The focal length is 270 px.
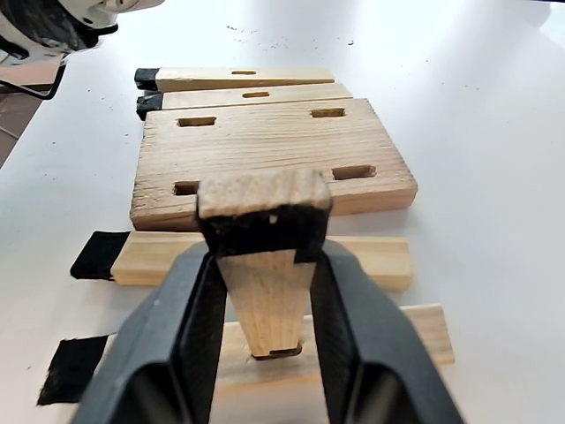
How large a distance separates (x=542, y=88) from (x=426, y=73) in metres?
0.16

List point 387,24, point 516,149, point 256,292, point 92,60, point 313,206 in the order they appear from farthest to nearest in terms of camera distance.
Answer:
point 387,24
point 92,60
point 516,149
point 256,292
point 313,206

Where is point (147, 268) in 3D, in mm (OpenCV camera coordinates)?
(-85, 28, 182)

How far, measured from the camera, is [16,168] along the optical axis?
261 millimetres

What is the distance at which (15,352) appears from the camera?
6.76 inches

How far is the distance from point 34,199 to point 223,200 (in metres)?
0.27

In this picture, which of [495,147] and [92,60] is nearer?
[495,147]

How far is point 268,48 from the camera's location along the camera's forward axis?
40.2cm

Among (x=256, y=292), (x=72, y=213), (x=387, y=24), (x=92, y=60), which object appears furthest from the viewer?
(x=387, y=24)

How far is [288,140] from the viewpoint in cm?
26.0

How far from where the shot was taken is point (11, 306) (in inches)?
7.41

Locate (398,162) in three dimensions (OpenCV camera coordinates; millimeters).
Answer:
(113, -58, 243)

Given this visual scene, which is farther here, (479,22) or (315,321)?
(479,22)

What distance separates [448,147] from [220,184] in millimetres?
311

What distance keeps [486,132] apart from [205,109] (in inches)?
12.44

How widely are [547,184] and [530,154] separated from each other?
1.71 inches

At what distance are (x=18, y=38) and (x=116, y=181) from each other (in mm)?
119

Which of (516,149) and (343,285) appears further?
(516,149)

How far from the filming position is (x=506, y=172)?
0.895ft

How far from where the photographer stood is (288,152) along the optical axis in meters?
0.25

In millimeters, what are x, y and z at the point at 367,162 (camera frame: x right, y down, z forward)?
(85, -58, 243)

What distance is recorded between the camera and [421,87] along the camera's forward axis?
14.01 inches

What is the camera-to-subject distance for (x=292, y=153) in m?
0.25
